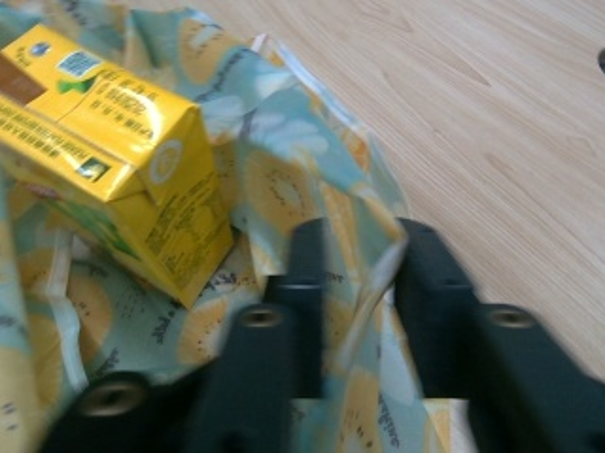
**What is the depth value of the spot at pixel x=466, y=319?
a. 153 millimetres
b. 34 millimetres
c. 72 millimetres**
c

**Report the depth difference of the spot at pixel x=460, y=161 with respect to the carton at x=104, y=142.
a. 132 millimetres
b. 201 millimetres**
a

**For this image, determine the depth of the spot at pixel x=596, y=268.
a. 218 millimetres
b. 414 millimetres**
a

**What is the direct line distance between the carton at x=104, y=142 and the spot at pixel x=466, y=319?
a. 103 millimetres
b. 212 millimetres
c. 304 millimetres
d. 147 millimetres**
a

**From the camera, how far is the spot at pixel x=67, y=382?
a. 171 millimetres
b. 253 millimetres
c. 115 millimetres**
a

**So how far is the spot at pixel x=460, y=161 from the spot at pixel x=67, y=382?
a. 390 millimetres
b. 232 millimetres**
b

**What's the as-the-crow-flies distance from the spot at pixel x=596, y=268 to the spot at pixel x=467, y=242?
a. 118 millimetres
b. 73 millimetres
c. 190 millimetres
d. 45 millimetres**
b

